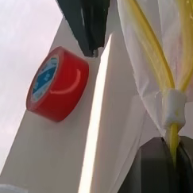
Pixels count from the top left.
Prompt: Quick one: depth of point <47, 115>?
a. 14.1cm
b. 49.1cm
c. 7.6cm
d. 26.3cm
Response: b

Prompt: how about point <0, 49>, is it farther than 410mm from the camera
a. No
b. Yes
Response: b

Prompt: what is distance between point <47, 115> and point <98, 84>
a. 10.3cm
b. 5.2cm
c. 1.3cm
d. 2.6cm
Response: a

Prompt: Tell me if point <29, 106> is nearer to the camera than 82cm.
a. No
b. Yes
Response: b

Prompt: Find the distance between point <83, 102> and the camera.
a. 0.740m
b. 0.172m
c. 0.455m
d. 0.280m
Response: c

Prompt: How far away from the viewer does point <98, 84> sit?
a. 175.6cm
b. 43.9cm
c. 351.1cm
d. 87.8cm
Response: b

